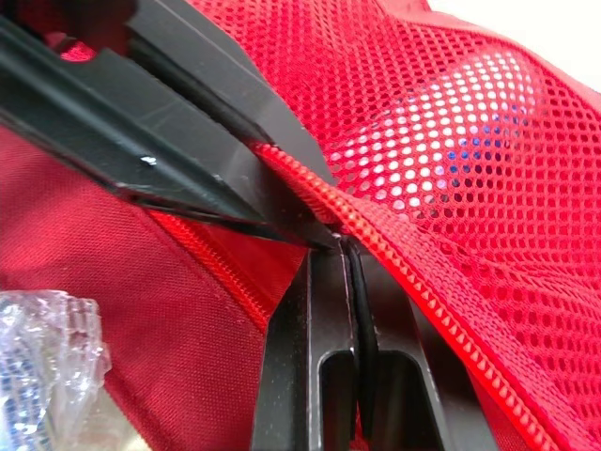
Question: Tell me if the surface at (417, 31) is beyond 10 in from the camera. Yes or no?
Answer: no

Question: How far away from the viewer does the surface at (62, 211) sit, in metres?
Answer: 0.11 m

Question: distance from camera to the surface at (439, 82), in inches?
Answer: 5 in

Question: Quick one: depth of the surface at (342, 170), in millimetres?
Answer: 111 mm

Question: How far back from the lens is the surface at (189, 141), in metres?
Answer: 0.05 m

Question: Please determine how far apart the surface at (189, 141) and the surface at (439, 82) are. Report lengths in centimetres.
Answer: 11 cm

